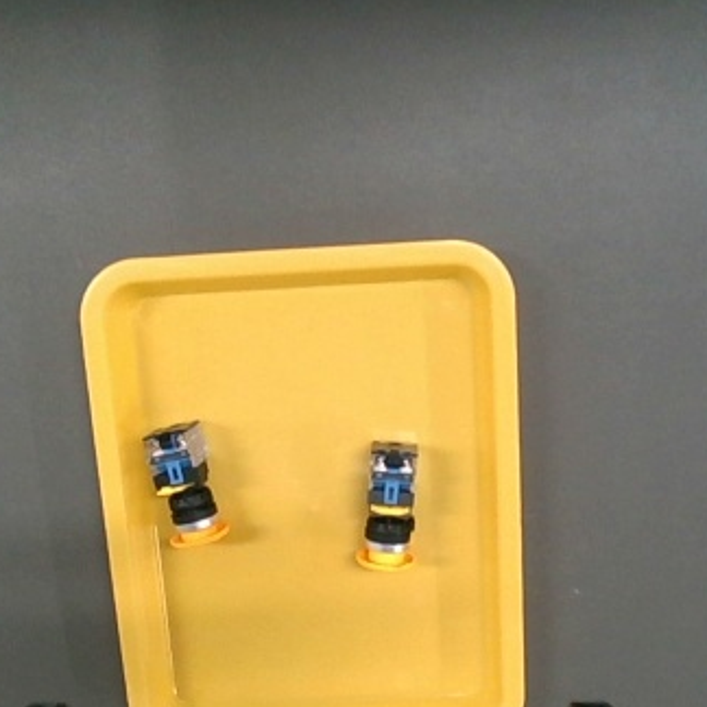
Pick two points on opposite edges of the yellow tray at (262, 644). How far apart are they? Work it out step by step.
Actual span ≈ 26.2 cm
Opposite edges: (105, 514), (517, 490)
Apparent span = √((517 − 105)² + (514 − 490)²) = 413 px
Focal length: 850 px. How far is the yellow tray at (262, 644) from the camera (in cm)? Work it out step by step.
Distance = focal length × actual span ÷ apparent span = 850 × 26.2 ÷ 413 = 53.9 cm
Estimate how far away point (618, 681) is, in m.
0.586
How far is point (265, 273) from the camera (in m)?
0.512
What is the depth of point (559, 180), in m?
0.521
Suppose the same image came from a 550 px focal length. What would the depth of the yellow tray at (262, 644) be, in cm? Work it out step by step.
Distance = focal length × actual span ÷ apparent span = 550 × 26.2 ÷ 413 = 34.9 cm
